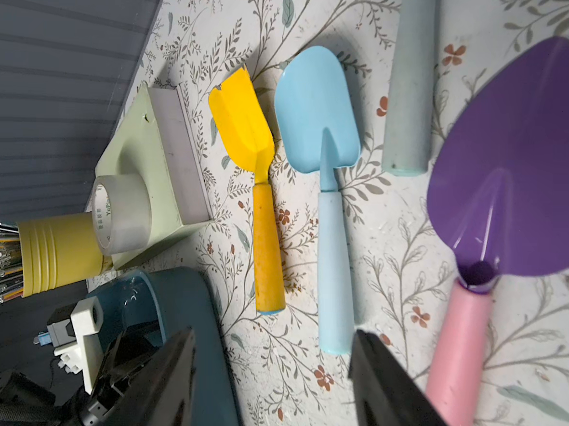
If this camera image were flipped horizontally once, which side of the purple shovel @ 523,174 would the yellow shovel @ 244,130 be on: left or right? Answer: Right.
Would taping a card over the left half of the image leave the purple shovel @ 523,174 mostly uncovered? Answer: Yes.
